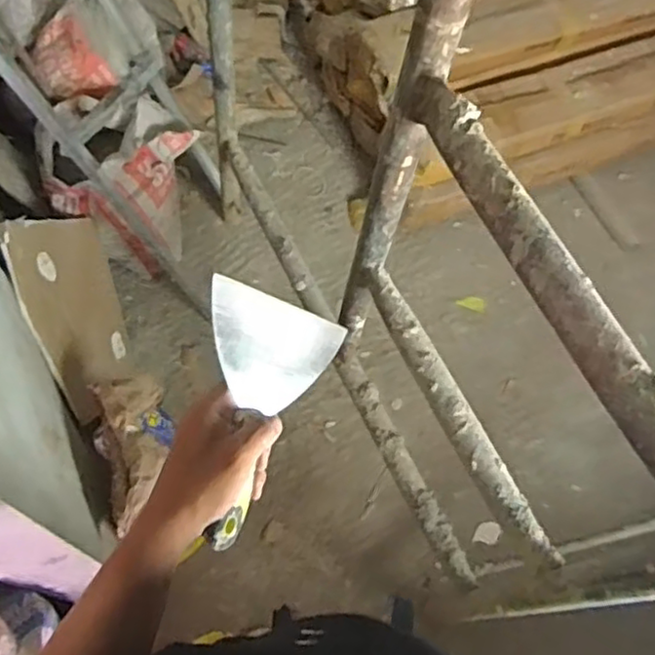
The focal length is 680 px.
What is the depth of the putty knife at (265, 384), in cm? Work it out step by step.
Edges: (315, 314), (212, 549)
Actual size parallel to the image plane ≈ 20.6 cm
Apparent size = √((315 - 212)² + (549 - 314)²) = 257 px
Distance = focal length · actual size / apparent size = 680 · 20.6 / 257 = 54.5 cm
